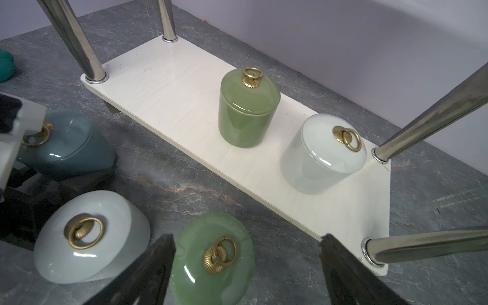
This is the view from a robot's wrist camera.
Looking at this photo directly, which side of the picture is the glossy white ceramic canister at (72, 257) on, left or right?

left

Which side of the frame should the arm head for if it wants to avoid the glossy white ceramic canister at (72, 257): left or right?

right

